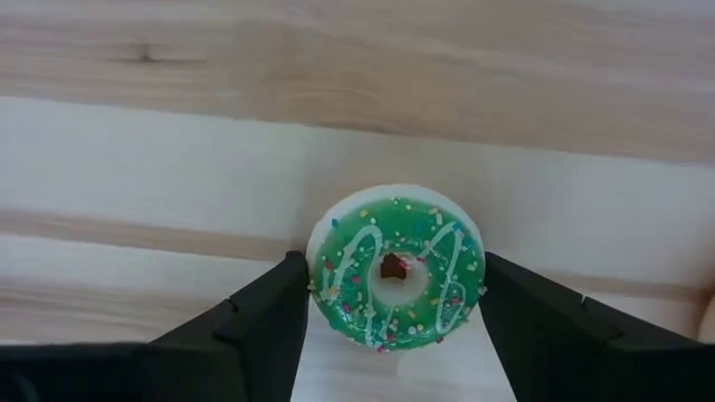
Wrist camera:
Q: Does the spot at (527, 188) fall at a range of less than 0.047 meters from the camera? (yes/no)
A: no
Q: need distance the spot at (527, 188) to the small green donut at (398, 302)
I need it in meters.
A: approximately 0.046 meters
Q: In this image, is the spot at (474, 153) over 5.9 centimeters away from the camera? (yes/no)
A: yes
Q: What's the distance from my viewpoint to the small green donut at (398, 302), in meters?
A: approximately 0.091 meters
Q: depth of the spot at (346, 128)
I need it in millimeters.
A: approximately 94 millimeters
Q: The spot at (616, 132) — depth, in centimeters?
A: approximately 9.1 centimeters
